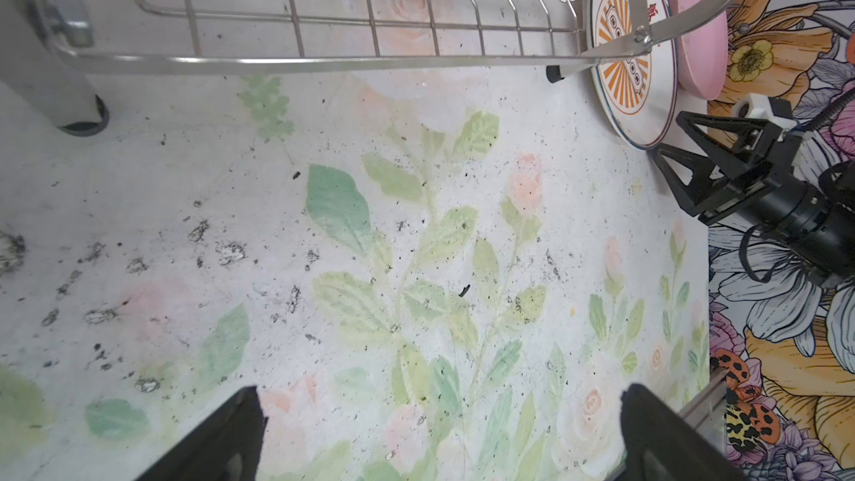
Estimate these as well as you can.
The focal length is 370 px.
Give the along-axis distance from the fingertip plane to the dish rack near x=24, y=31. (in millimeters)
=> 15 millimeters
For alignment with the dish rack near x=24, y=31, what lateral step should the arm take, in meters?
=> left by 0.078 meters
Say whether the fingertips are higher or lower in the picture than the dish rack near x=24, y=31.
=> lower
